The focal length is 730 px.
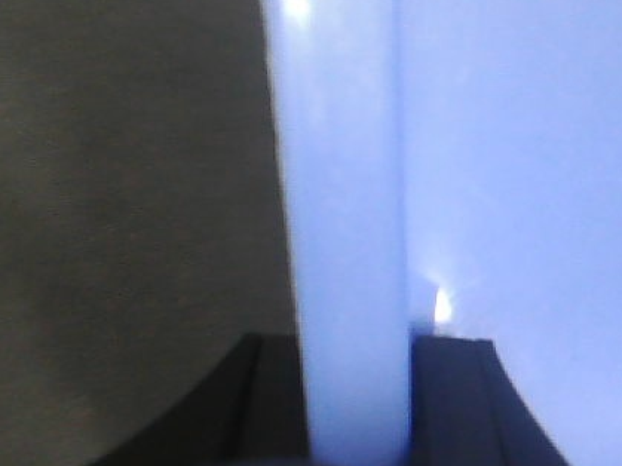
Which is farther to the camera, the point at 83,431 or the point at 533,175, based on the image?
the point at 83,431

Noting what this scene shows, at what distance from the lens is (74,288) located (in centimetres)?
31.3

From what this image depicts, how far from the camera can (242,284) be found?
1.056 feet

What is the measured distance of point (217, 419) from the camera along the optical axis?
87 mm

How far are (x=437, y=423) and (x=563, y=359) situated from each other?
9.3 centimetres

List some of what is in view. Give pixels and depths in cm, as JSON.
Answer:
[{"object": "tray", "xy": [606, 175], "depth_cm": 15.5}]

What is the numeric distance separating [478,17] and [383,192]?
0.078 meters

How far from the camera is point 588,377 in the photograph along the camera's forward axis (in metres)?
0.170

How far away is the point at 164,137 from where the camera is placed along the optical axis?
33.8 centimetres

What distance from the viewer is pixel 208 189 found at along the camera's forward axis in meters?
0.333

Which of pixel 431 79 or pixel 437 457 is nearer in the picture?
pixel 437 457

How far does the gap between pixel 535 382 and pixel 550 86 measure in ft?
0.223

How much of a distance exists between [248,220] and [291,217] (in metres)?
0.246

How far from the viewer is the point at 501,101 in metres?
0.149

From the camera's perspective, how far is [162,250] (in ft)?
1.063

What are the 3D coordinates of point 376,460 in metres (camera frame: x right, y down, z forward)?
(0.008, 0.028, 0.090)

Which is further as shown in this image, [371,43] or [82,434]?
[82,434]

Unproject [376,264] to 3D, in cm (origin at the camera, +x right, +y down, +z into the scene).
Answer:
(0.8, 0.4, 8.6)
